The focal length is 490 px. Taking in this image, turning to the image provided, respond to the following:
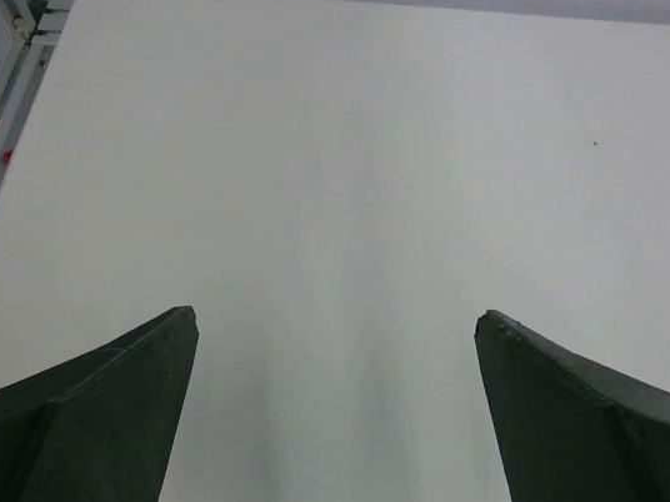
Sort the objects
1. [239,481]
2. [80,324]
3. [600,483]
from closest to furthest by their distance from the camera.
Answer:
1. [600,483]
2. [239,481]
3. [80,324]

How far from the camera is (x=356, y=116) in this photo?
1.251 ft

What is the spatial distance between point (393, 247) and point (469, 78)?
0.617 ft

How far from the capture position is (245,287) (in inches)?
11.77

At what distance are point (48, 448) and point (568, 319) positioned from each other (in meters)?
0.30

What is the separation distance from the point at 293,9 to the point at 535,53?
22.2 cm

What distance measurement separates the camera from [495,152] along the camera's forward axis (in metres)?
0.37

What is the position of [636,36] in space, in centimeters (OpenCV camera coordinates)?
(28.8, -20.4, 46.7)

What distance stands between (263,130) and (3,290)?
200mm

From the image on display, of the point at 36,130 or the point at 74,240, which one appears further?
the point at 36,130

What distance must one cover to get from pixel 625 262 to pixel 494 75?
191 millimetres

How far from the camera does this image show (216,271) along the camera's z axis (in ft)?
0.99

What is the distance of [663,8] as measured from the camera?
482 mm

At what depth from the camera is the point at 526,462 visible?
108 mm

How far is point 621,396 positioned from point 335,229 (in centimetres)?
25.2

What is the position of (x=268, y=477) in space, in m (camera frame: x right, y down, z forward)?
(-0.034, 0.116, 0.246)

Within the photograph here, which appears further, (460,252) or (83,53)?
(83,53)

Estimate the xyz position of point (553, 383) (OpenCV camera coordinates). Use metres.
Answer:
(0.043, 0.026, 0.096)

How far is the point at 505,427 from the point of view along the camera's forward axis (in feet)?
0.40

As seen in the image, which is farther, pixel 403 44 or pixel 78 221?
pixel 403 44

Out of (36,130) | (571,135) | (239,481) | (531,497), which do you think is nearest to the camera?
(531,497)

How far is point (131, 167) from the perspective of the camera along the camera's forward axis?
0.34m

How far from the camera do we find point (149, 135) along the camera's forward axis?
1.162ft
